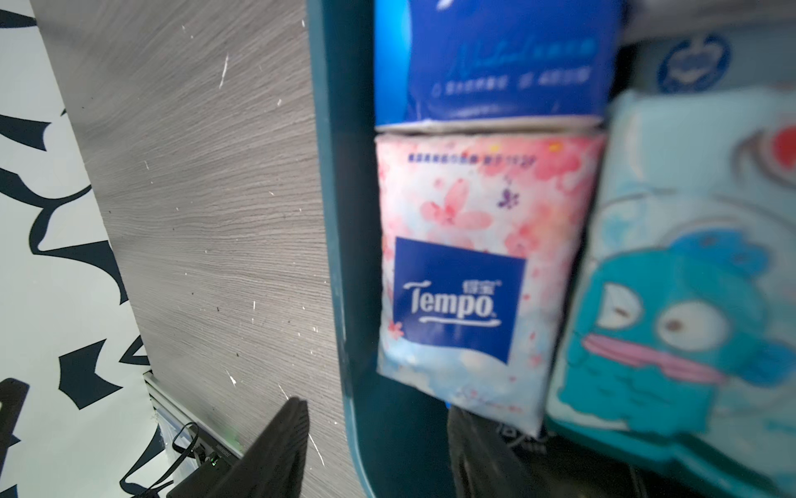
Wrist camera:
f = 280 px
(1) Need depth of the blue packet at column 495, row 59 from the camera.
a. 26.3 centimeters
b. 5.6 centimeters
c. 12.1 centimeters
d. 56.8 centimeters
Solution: b. 5.6 centimeters
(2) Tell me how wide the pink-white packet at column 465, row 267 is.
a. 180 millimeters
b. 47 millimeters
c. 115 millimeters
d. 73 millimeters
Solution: b. 47 millimeters
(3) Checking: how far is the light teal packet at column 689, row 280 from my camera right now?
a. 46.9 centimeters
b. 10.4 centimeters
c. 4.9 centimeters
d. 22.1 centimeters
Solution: c. 4.9 centimeters
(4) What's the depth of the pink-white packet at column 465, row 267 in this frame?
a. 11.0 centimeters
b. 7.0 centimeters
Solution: b. 7.0 centimeters
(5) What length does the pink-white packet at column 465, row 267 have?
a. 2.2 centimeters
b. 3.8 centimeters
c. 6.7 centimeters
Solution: c. 6.7 centimeters
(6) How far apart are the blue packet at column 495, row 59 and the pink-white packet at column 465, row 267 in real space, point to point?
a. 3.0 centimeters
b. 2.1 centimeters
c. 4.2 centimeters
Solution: c. 4.2 centimeters
